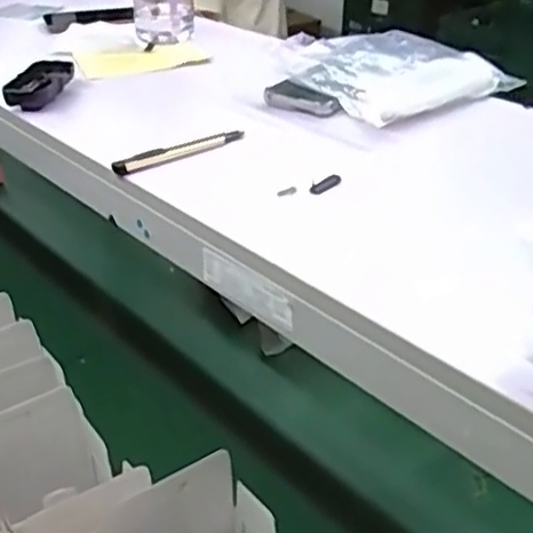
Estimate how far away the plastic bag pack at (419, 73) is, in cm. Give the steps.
Endpoints: (290, 81), (493, 64)
Real size ≈ 22.1 cm
Size in pixels = √((493 − 290)² + (81 − 64)²) = 204 px
Focal length ≈ 750 px
Depth = focal length × real size / size in pixels = 750 × 22.1 / 204 = 81.2 cm
